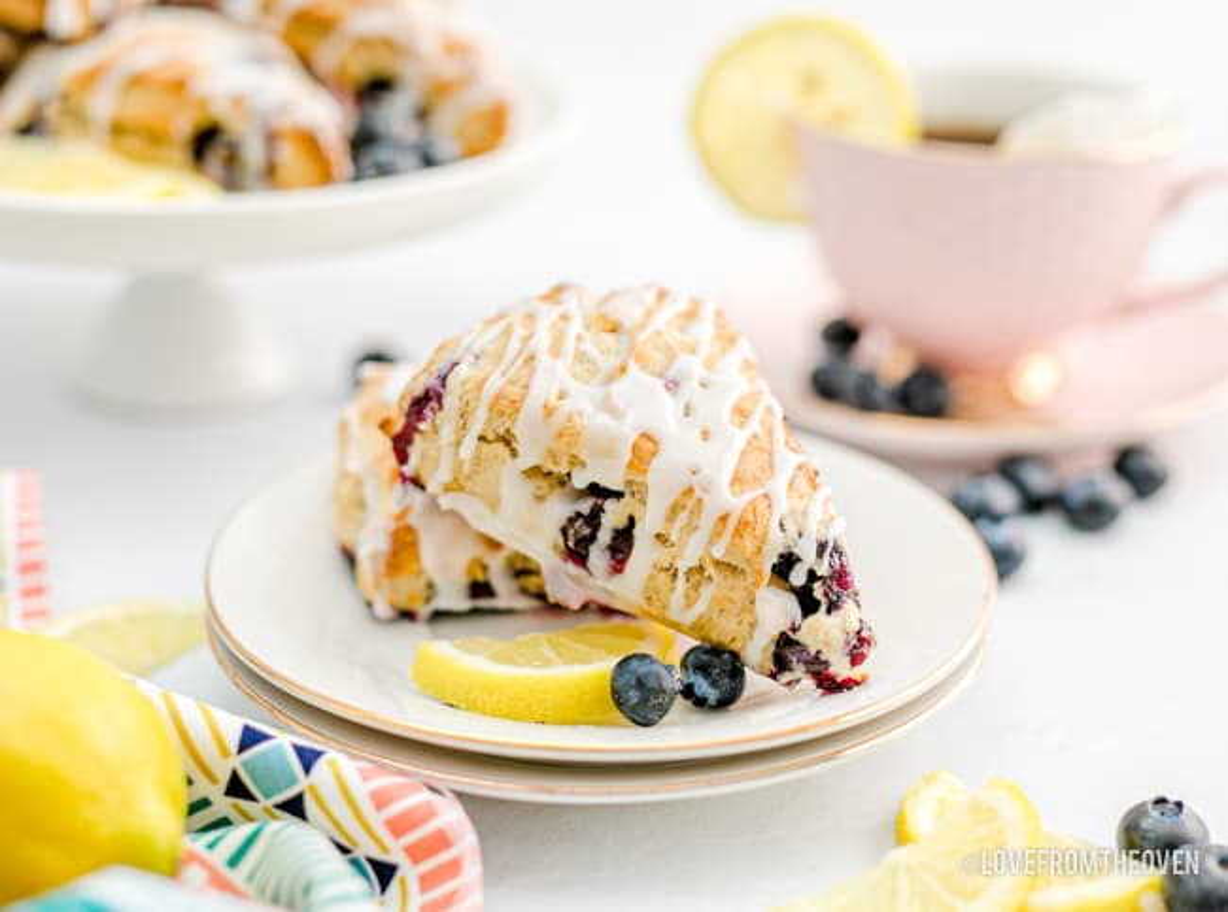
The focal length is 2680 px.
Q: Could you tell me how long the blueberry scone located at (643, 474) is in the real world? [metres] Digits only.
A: 0.107
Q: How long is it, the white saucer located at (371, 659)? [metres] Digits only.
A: 0.162
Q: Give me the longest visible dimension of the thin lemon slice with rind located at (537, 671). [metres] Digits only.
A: 0.051
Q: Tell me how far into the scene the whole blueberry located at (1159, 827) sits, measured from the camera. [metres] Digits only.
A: 0.514
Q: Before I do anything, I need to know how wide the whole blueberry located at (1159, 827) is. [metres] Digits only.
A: 0.017
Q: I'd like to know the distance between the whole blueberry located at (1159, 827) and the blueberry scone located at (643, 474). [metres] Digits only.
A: 0.123
